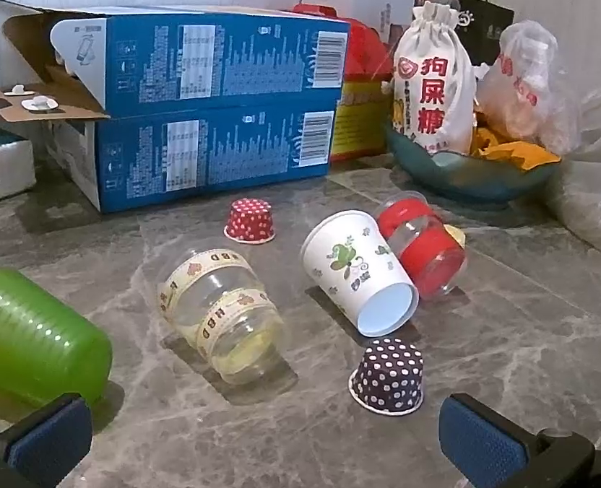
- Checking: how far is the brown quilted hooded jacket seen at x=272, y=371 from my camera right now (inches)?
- This image doesn't seem to have a brown quilted hooded jacket in it.
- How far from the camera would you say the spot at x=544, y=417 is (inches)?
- 12.8 inches.
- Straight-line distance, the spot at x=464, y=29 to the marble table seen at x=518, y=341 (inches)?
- 28.4 inches.
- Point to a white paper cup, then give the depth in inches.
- x=359, y=273, 14.7 inches
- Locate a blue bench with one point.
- I don't see a blue bench.
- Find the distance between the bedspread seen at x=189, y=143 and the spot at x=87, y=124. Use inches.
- I can't find the bedspread in this picture.
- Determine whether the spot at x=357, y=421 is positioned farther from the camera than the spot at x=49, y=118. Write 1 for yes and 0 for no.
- 0
